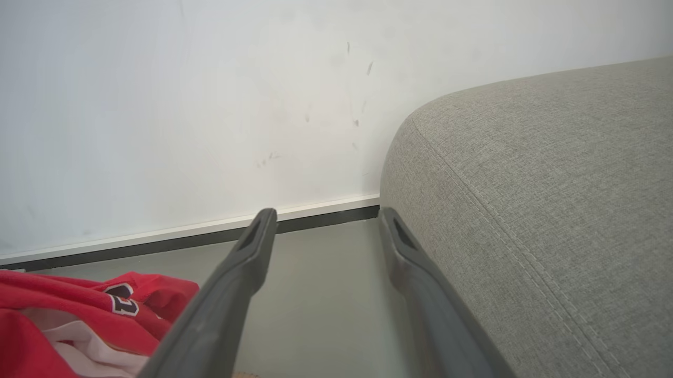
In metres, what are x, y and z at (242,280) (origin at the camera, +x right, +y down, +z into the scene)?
(-0.029, 0.022, 0.076)

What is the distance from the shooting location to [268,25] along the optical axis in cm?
36.9

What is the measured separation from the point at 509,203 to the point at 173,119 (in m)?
0.516

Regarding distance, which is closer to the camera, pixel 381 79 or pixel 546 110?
pixel 546 110

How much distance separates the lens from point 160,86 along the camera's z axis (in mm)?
408

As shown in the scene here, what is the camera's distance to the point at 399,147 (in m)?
0.322

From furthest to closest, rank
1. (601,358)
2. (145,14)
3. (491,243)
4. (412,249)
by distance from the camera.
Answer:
(145,14)
(491,243)
(601,358)
(412,249)

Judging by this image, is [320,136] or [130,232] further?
[130,232]

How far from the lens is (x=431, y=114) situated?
0.973 ft

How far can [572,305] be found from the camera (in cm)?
12.6

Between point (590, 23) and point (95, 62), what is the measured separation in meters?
0.810

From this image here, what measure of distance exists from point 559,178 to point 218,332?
0.215 meters

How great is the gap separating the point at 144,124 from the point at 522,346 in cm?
59.3

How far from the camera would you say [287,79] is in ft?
1.374

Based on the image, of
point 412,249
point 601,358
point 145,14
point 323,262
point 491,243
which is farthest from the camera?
point 323,262

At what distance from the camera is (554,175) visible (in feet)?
0.557

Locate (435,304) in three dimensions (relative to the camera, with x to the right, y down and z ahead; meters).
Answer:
(0.025, 0.025, 0.064)

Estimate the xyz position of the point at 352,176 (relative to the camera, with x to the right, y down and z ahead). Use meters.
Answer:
(0.031, -0.068, 0.547)

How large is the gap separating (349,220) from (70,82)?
1.890 feet

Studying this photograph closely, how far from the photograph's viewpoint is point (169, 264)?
2.009 feet

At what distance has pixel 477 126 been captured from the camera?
23.9cm

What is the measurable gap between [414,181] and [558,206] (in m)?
0.135

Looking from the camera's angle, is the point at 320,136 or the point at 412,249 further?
the point at 320,136
